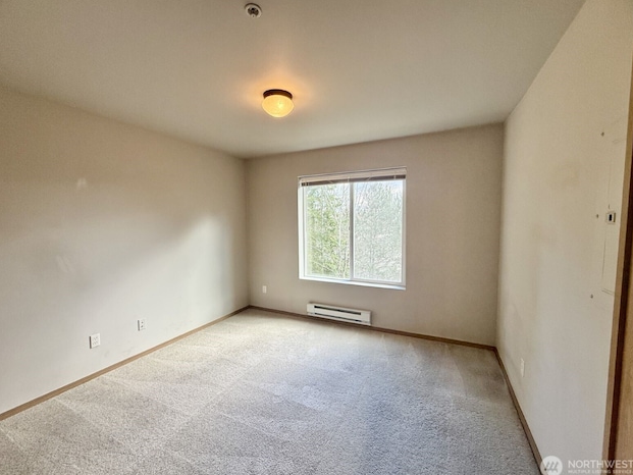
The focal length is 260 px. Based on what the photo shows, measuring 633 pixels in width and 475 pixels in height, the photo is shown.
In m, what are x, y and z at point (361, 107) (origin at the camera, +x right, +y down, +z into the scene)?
(0.39, -1.12, 2.26)

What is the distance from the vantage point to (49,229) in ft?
7.10

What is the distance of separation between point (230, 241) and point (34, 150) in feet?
7.32

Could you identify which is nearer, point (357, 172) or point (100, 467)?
point (100, 467)

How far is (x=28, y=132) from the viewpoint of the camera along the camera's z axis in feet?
6.69

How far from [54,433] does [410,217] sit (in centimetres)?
354

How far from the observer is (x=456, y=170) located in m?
2.86

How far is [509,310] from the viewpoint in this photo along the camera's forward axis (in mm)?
2253

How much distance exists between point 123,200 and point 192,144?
112cm

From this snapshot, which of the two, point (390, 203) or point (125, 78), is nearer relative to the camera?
point (125, 78)

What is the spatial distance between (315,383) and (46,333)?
2.24 metres

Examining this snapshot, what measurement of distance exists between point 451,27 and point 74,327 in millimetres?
3477

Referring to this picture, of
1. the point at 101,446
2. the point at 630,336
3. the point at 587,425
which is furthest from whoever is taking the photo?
the point at 101,446

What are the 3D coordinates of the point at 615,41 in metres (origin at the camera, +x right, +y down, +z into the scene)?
(1.08, -0.71, 0.93)

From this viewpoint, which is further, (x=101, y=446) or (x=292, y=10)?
(x=101, y=446)

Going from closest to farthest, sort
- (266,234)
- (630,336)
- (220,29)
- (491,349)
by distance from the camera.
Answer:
(630,336), (220,29), (491,349), (266,234)

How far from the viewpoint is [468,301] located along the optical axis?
288cm

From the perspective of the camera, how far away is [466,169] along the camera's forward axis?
2818 mm

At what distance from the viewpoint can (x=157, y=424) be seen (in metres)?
1.85

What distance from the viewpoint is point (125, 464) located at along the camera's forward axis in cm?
154

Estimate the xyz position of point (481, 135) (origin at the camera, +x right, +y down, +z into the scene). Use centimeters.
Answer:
(174, -108, 273)

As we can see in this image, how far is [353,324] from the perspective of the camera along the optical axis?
3.52 m

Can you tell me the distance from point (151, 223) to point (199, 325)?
147cm
